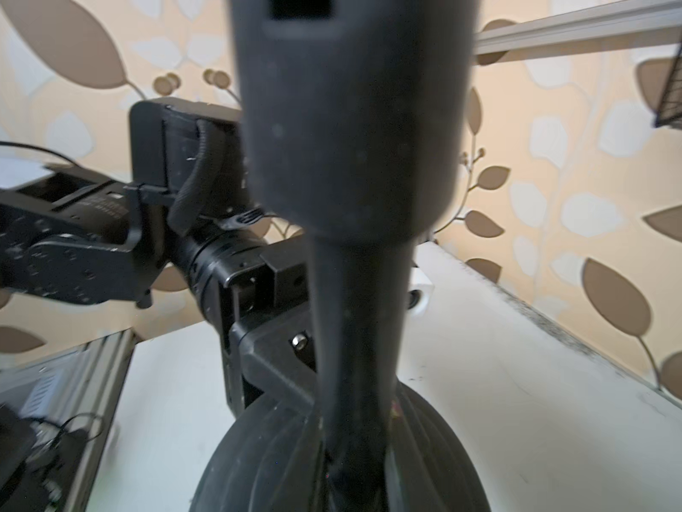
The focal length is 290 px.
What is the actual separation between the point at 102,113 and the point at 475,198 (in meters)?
0.699

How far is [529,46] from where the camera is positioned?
40.0cm

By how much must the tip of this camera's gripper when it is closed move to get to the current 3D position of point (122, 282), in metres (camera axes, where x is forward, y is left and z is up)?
(0.095, 0.145, 0.033)

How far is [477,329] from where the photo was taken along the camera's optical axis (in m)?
0.498

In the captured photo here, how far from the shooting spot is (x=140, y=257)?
191 millimetres

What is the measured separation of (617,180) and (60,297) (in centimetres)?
57.8

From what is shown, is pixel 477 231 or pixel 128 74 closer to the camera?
pixel 128 74

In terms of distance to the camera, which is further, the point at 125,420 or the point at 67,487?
the point at 125,420

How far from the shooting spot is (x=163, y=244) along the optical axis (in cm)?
20.1

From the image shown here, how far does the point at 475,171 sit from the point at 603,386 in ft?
1.271

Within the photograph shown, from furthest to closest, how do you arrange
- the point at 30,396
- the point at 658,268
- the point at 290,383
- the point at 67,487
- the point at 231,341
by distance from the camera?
the point at 30,396, the point at 67,487, the point at 658,268, the point at 231,341, the point at 290,383

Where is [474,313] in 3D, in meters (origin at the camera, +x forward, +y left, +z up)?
(0.533, -0.251, -0.101)

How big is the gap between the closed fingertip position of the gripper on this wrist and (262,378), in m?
0.048

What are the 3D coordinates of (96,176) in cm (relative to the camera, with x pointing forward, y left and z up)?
(21.2, 17.7, 5.4)

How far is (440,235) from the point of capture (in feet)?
2.401

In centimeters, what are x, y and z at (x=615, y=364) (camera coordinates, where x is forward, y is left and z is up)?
(40.5, -39.9, -14.7)

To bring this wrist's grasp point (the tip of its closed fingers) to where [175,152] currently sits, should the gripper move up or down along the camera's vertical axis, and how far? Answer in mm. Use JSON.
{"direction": "up", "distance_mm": 107}

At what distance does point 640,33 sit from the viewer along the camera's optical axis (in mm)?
305

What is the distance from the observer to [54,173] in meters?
0.204

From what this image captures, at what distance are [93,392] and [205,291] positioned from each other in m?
0.520

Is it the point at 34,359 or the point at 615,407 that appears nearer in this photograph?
the point at 615,407

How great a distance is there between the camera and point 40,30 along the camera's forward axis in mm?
423

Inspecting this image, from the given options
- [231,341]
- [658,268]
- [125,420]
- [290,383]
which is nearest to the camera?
[290,383]

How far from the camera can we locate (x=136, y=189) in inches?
7.24

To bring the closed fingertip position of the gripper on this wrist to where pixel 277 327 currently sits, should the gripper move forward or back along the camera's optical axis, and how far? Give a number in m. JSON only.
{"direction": "forward", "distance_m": 0.046}

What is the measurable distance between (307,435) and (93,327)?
0.755m

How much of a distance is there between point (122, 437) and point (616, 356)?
2.415 ft
